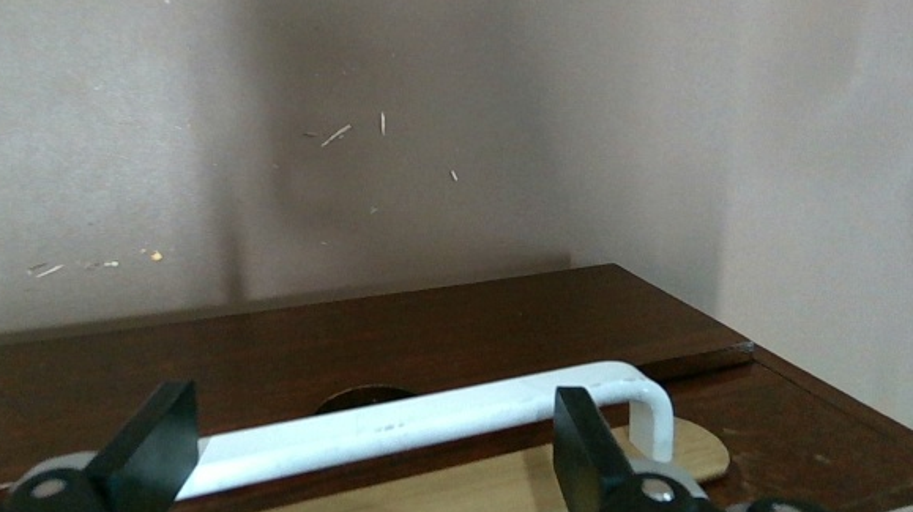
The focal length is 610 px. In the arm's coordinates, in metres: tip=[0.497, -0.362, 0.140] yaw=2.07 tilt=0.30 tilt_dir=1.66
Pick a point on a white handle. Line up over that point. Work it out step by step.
White handle: at (426, 426)
Where the gripper would land: (374, 401)
Gap right in the picture ≈ 0.014 m
Gap up in the picture ≈ -0.006 m
Picture right, in the arm's axes = (cos(yaw), sin(yaw)) = (cos(2.07), sin(2.07)) = (-0.479, 0.878)
Picture up, in the arm's axes = (-sin(yaw), cos(yaw)) = (-0.878, -0.479)
Move = gap right × picture right + gap up × picture up = 0.014 × (-0.479, 0.878) + (-0.006) × (-0.878, -0.479) = (-0.001, 0.015) m
Target = tip + move = (0.497, -0.362) + (-0.001, 0.015) = (0.496, -0.347) m
Distance to move = √((-0.001)² + 0.015²) = 0.015 m
Lined up already (within 0.02 m)? 0.015 < 0.02, so yes
